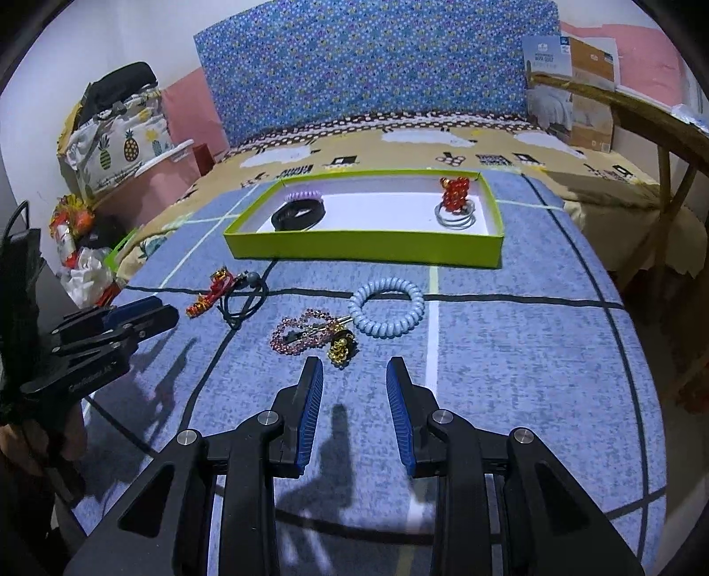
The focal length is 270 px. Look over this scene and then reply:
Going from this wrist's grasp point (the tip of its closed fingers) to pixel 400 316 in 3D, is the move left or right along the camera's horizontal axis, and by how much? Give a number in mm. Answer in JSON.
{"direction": "right", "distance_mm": 33}

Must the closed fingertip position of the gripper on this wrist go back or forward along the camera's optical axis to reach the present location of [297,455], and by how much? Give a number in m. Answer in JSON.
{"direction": "back", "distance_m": 0.063}

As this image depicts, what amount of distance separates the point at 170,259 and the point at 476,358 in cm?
38.6

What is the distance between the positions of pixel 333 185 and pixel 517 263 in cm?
25.5

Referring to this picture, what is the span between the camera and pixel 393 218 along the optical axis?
0.287 metres

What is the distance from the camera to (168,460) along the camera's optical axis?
0.052 metres

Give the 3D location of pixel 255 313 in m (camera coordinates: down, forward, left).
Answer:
(0.014, 0.216, 0.080)

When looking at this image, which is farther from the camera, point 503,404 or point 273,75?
point 273,75

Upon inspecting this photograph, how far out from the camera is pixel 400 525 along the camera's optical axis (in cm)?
9.5

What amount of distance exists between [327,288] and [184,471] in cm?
18.2

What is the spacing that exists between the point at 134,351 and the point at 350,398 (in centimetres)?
14.5

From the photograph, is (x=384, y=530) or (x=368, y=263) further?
(x=368, y=263)

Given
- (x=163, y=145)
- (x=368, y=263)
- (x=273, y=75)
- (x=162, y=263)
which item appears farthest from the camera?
(x=273, y=75)

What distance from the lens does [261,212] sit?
32.9 centimetres

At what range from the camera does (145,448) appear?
0.430 ft

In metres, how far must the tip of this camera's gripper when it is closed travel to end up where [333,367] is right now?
0.043

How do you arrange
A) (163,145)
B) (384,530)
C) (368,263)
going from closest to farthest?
(384,530) < (368,263) < (163,145)

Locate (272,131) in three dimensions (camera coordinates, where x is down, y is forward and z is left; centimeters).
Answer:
(-90.3, 124.2, 43.6)

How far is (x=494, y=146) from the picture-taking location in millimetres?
689

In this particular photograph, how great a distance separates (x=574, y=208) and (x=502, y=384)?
1.673 ft

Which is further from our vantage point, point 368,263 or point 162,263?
point 162,263

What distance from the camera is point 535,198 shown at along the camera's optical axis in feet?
0.939

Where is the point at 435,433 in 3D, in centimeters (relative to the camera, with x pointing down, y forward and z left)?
(4.1, 7.2, -2.5)

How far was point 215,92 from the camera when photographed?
1051 millimetres

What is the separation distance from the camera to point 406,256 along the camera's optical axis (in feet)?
0.744

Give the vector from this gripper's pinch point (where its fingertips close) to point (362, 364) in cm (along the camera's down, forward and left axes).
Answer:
(0.6, 3.9, -0.5)

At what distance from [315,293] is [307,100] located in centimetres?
135.5
